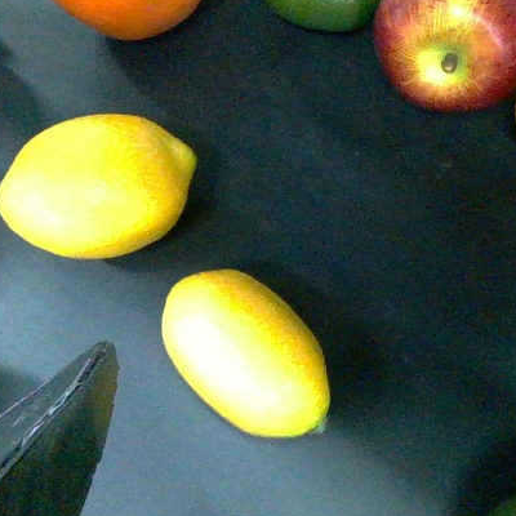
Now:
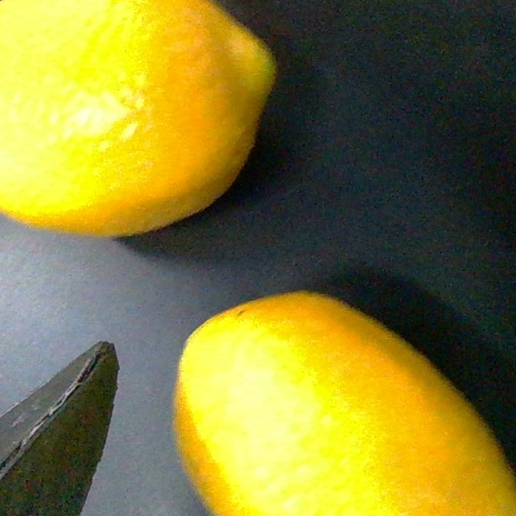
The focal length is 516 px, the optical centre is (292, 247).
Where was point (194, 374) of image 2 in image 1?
[170, 315]
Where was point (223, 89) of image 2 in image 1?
[170, 173]
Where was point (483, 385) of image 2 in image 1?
[325, 319]
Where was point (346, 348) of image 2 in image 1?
[243, 292]
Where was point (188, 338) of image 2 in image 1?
[156, 314]
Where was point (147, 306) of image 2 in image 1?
[129, 299]
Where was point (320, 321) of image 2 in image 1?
[230, 282]
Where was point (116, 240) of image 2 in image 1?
[105, 262]
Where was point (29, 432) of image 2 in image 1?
on the gripper
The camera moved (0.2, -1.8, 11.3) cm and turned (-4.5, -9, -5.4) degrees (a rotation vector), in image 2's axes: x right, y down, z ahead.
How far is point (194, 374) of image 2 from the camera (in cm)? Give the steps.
Match in image 1: (170, 315)
Lens distortion: small
With the camera's turn undone = (170, 315) rotated by (4.5, 9, 5.4) degrees = (250, 265)
Disparity in y = 265 - 374 = -109 px
Pixels from centre = 265 - 247 = 18 px
Depth = (focal length · move down - pixels from centre · move ahead) / disparity = (516 · (-1.8) - 18 · 11.3) / (-109) = (-928.8 - 203.4) / (-109) = -1132.2 / (-109) = 10.4 cm
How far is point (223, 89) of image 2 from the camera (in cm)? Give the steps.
Match in image 1: (170, 173)
Lens distortion: small
With the camera's turn undone = (170, 173) rotated by (4.5, 9, 5.4) degrees = (261, 126)
Disparity in x = 261 - 223 = 38 px
Pixels from centre = 261 - 292 = -31 px
Depth = (focal length · move right - pixels from centre · move ahead) / disparity = (516 · 0.2 - (-31) · 11.3) / 38 = (103.2 - (-350.3)) / 38 = 453.5 / 38 = 11.9 cm
